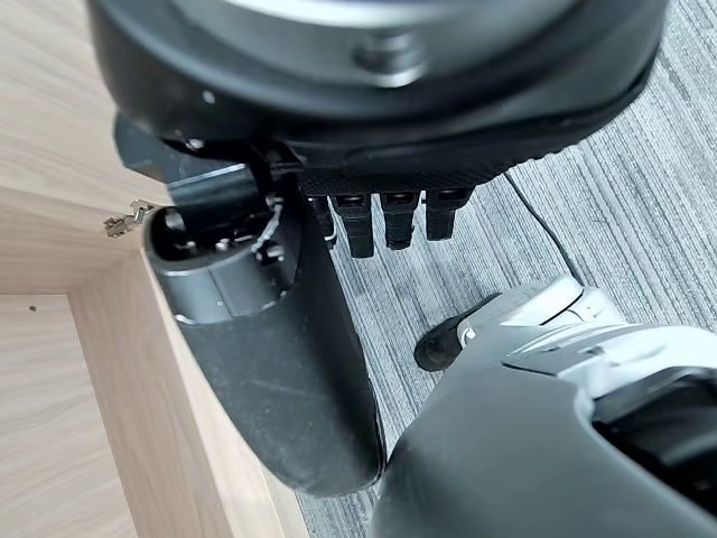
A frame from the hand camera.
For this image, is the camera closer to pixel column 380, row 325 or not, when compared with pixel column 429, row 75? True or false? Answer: false
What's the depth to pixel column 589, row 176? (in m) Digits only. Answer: 0.533
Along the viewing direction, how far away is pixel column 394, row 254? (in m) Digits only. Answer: 0.613
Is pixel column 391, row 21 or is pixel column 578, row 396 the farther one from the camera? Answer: pixel column 578, row 396
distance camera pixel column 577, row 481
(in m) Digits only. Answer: 0.072
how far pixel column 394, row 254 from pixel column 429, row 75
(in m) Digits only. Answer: 0.572
